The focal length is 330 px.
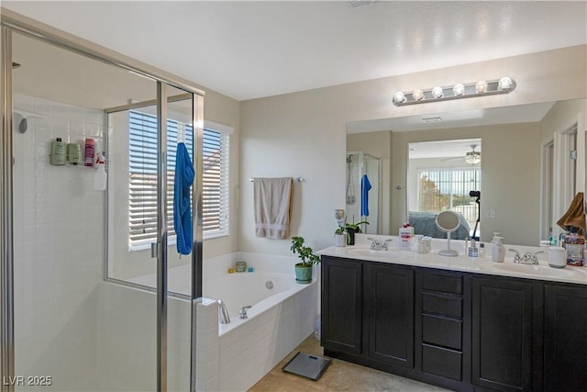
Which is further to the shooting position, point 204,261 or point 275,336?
point 204,261

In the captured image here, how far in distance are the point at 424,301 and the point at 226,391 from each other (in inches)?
59.6

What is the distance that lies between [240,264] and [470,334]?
2368 mm

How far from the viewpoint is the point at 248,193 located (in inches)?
151

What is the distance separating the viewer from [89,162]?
2.38m

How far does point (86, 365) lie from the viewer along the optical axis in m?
2.36

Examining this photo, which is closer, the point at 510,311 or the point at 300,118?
the point at 510,311

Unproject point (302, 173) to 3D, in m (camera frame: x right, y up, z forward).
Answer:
(0.09, 0.25, 3.49)

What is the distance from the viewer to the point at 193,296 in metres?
2.11

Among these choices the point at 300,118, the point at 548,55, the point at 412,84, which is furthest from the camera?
the point at 300,118

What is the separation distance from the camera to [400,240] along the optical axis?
9.48 ft

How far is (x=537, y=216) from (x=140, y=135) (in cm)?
316

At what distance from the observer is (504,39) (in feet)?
7.38

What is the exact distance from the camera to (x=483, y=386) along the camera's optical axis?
2.20 metres

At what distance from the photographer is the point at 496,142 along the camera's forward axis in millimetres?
2639

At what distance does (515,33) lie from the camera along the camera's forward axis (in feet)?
7.11

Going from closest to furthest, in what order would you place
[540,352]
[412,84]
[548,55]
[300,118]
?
1. [540,352]
2. [548,55]
3. [412,84]
4. [300,118]

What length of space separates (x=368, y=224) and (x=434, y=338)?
44.3 inches

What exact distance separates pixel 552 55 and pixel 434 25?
1.06 meters

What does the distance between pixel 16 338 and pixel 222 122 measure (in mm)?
2499

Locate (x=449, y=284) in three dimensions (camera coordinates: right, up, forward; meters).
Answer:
(1.10, -0.62, 2.30)

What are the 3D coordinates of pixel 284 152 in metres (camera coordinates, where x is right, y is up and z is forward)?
(-0.10, 0.47, 3.59)

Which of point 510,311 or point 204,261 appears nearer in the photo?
point 510,311
